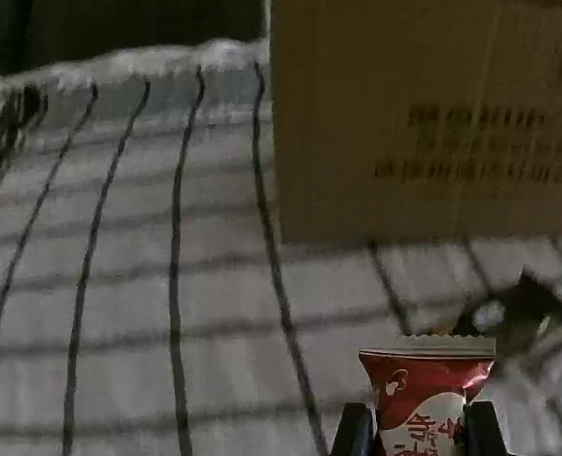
In this picture, how far from the camera is the red snack @ [420, 448]?
4.0 in.
At what distance from the camera does the surface at [48, 190] appear?
15.3 in.
If I'm looking through this camera, how far away is the surface at [270, 254]?
12.0 in.
